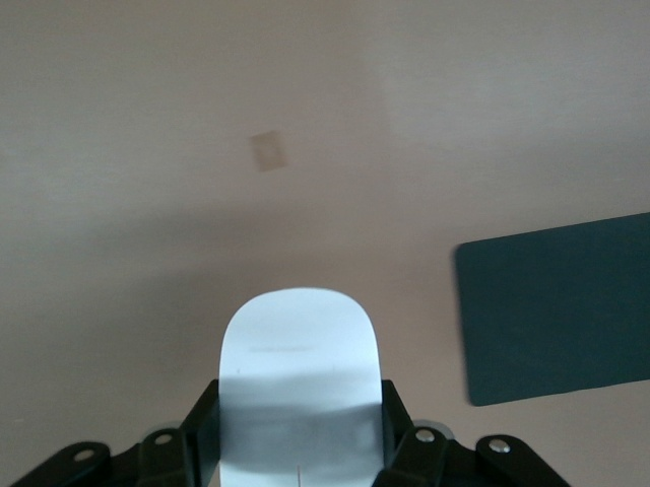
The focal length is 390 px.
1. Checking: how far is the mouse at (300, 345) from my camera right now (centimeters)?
14.0 cm
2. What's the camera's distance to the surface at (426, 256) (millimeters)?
347 mm
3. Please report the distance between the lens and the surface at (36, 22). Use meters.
0.300 m
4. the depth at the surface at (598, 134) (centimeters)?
32.5 cm
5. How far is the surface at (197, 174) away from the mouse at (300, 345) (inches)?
9.1 in
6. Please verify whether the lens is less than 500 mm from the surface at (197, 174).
yes
